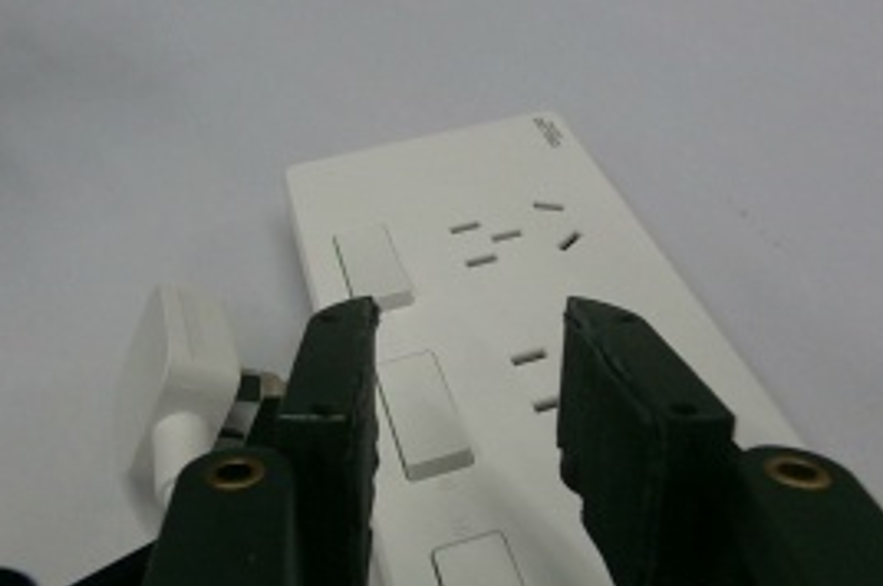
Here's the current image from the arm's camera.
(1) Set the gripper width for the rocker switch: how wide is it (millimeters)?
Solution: 13 millimeters
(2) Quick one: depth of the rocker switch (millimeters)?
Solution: 148 millimeters
